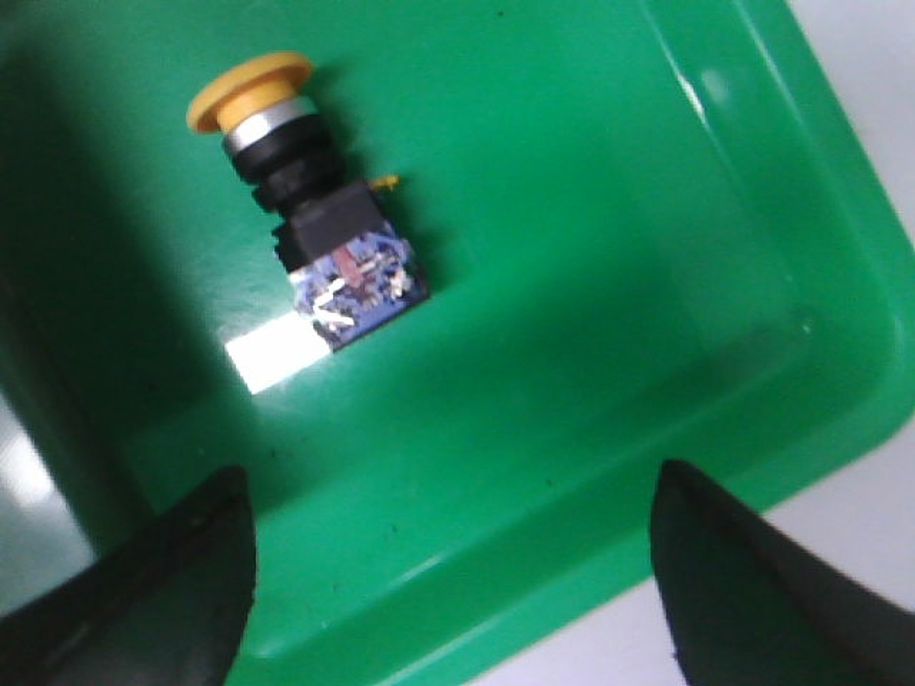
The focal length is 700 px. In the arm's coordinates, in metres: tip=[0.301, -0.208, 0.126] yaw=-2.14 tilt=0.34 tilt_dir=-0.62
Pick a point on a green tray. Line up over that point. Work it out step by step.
Green tray: at (639, 206)
Where the gripper would land: (461, 418)
Gap right in the picture: about 0.060 m
Gap up in the picture: about 0.068 m
Picture right, in the arm's axes = (cos(yaw), sin(yaw)) = (cos(-2.14), sin(-2.14)) = (-0.539, -0.842)
Picture up, in the arm's axes = (-sin(yaw), cos(yaw)) = (0.842, -0.539)
Move = gap right * picture right + gap up * picture up = 0.060 * (-0.539, -0.842) + 0.068 * (0.842, -0.539) = (0.025, -0.087) m
New position = tip + move = (0.301, -0.208) + (0.025, -0.087) = (0.326, -0.295) m
Distance to move = sqrt(0.025^2 + (-0.087)^2) = 0.091 m
Lined up to begin with (within 0.02 m)? 0.091 >= 0.02, so no
